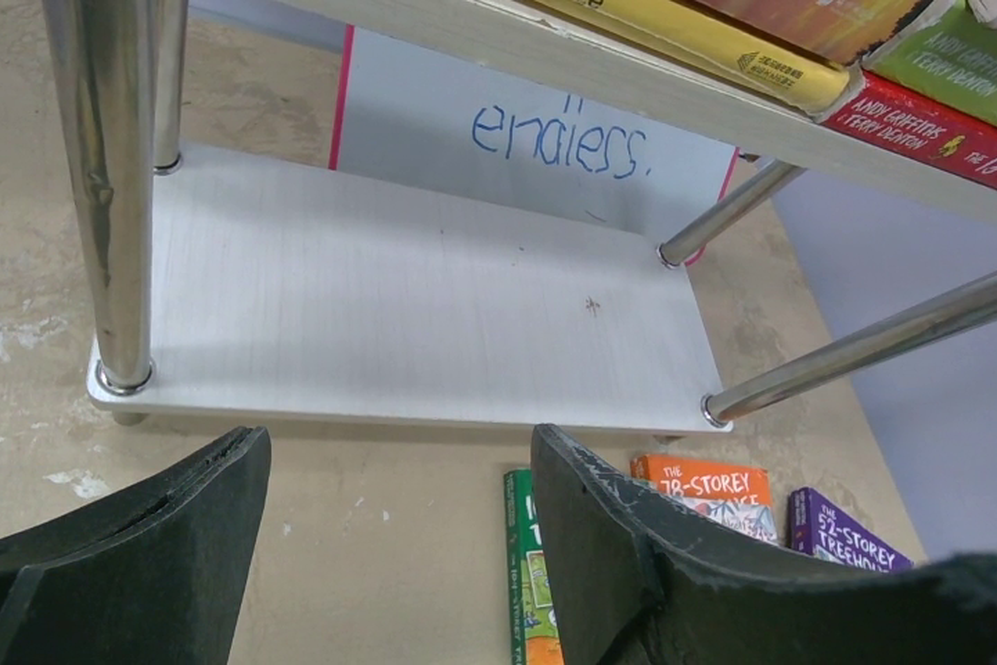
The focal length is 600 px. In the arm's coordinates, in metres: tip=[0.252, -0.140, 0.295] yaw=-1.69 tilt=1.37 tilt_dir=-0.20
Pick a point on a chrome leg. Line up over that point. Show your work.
Chrome leg: pixel (100, 28)
Spot straight below the gripper: (243, 584)
Offset right in the picture ≈ -0.088 m
Offset up in the picture ≈ 0.084 m
Picture right, in the arm's axes = (cos(yaw), sin(yaw)) = (cos(-1.69), sin(-1.69)) = (-0.119, -0.993)
Picture up, in the arm's axes = (-sin(yaw), cos(yaw)) = (0.993, -0.119)
Move = offset right × picture right + offset up × picture up = -0.088 × (-0.119, -0.993) + 0.084 × (0.993, -0.119) = (0.094, 0.077) m
Target = tip + move = (0.252, -0.140) + (0.094, 0.077) = (0.346, -0.063) m
Length of the move = √(0.094² + 0.077²) = 0.122 m
Lined up to begin with (within 0.02 m)? 0.122 ≥ 0.02, so no
